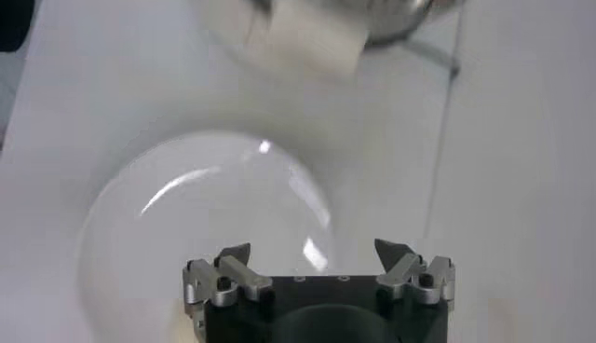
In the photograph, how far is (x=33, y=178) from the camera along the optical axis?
33.6 centimetres

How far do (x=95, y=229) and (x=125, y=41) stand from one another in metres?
0.224

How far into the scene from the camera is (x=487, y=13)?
53.8 cm

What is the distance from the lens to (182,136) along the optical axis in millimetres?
387

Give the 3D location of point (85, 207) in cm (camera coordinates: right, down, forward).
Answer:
(-25.0, 3.7, 35.4)

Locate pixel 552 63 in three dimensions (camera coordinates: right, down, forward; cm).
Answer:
(45.5, -20.1, 55.4)

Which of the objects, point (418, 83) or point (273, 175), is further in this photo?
point (418, 83)

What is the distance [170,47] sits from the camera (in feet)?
1.269

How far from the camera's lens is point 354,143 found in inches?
19.03

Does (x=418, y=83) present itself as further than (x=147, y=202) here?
Yes

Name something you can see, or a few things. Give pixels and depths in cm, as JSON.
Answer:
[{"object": "plate", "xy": [186, 224], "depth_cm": 39.0}]

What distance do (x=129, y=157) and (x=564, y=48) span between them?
739 millimetres

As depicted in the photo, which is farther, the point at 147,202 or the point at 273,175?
the point at 273,175

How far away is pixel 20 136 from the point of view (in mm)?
332

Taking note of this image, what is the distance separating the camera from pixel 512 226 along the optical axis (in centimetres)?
52.7

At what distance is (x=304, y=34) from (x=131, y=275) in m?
0.333

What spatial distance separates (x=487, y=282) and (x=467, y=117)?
0.279 meters

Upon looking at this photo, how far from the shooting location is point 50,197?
34.2cm
